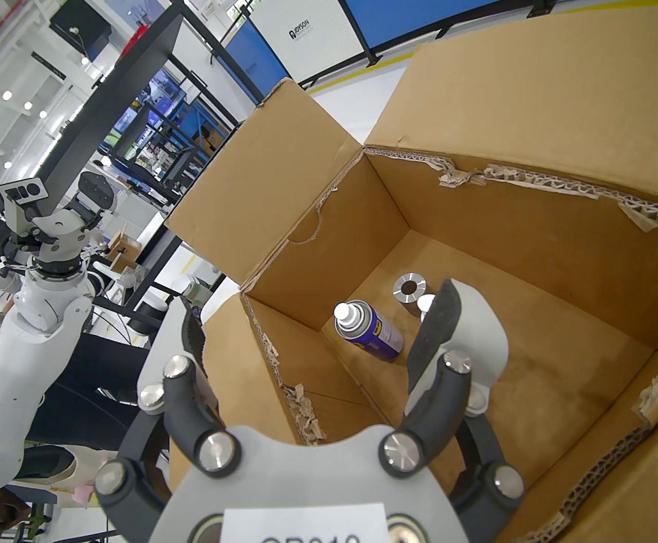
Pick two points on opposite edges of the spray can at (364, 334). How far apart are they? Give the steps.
Physical span: about 3.9 cm
Opposite edges: (357, 346), (378, 314)
Span in pixels = sqrt((378 - 357)^2 + (346 - 314)^2) = 38 px
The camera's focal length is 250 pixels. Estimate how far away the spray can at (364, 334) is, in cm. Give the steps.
Depth = focal length * physical span / span in pixels = 250 * 3.9 / 38 = 25.7 cm
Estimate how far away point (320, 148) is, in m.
0.290
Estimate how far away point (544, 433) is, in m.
0.199
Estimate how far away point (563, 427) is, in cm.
19.3
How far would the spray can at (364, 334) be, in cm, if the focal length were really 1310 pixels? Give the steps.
Depth = focal length * physical span / span in pixels = 1310 * 3.9 / 38 = 134.4 cm
